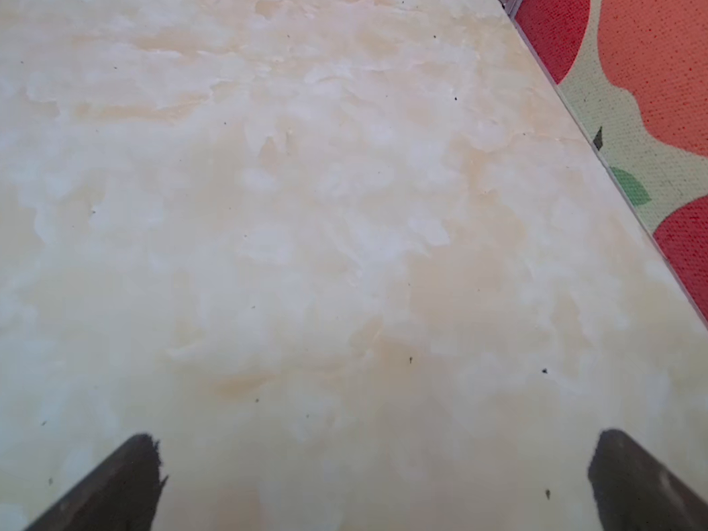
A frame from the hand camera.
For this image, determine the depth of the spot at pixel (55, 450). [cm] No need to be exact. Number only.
14
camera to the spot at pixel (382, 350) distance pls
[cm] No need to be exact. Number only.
18
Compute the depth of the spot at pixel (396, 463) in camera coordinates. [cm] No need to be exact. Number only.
16
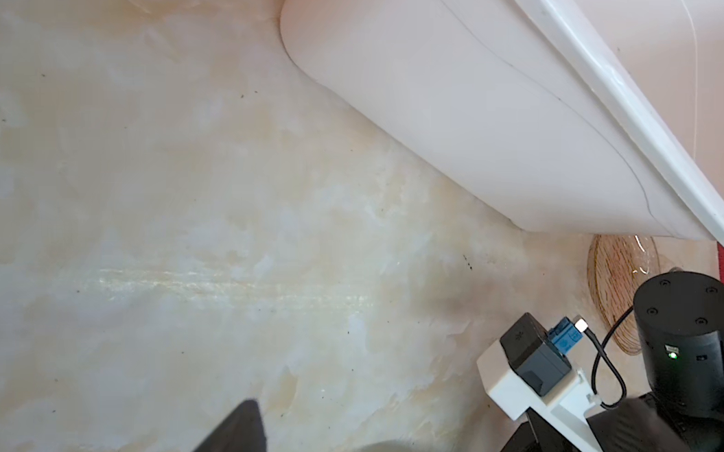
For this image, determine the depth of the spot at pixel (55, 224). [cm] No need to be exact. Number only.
23
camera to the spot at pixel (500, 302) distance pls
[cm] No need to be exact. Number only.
38
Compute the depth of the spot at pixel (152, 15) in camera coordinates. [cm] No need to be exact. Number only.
24
